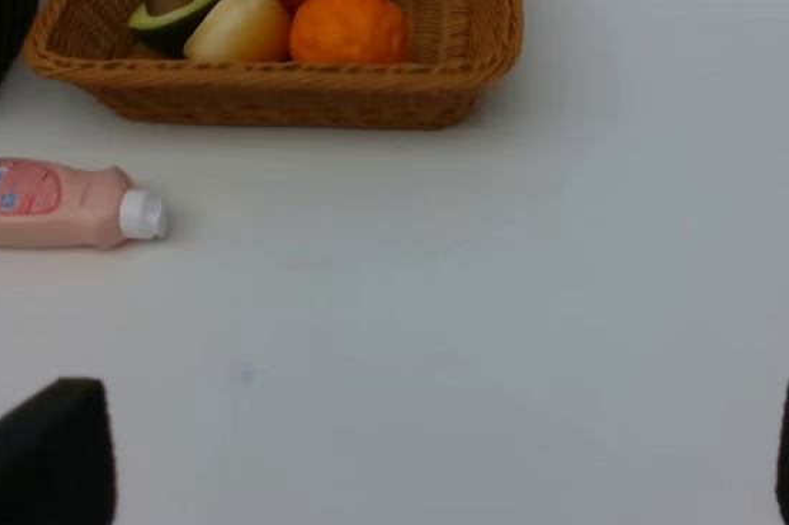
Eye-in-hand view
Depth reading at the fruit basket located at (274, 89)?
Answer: 19.3 inches from the camera.
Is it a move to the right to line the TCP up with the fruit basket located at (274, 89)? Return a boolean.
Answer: False
